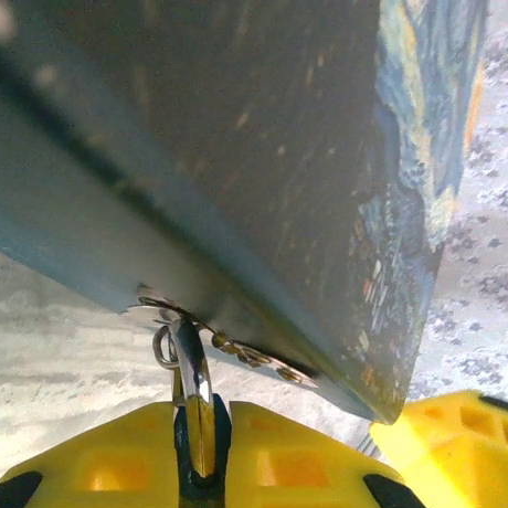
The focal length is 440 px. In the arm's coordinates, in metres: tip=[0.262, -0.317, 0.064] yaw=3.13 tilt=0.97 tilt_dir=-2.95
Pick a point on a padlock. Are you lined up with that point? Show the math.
Padlock: pixel (191, 370)
Where the gripper would land, going straight down: (56, 364)
Error right in the image ≈ -0.007 m (measured parallel to the ground, though from here the point appears right of the landing spot)
Error up in the image ≈ 0.019 m
Image right, in the arm's axes = (cos(yaw), sin(yaw)) = (cos(3.13), sin(3.13)) = (-1.000, 0.012)
Image up, in the arm's axes = (-sin(yaw), cos(yaw)) = (-0.012, -1.000)
Move = error right × image right + error up × image up = -0.007 × (-1.000, 0.012) + 0.019 × (-0.012, -1.000) = (0.007, -0.019) m
Goal = tip + move = (0.262, -0.317) + (0.007, -0.019) = (0.269, -0.336) m
Length of the move = √(0.007² + (-0.019)²) = 0.02025 m
Lined up (within 0.02 m)? 0.02025 ≥ 0.02, so no
